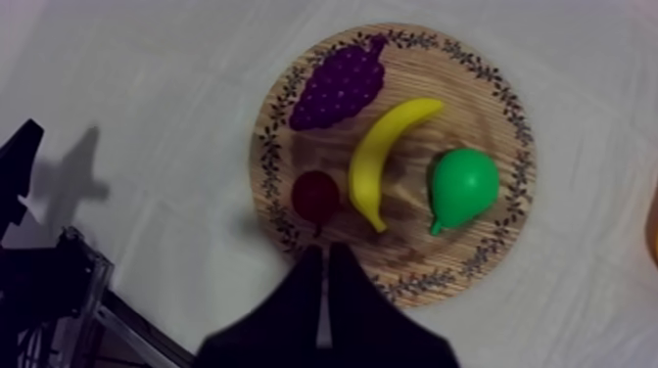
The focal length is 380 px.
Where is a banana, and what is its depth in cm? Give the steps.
Position in the image: (365, 166)
Edges: (359, 212), (412, 99)
Span in the image = √((412 - 359)² + (212 - 99)²) = 125 px
Actual span ≈ 12.4 cm
Distance = focal length × actual span / span in the image = 380 × 12.4 / 125 = 37.7 cm
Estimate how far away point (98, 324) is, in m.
0.41
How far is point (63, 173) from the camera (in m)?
0.44
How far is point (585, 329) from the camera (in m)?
0.36
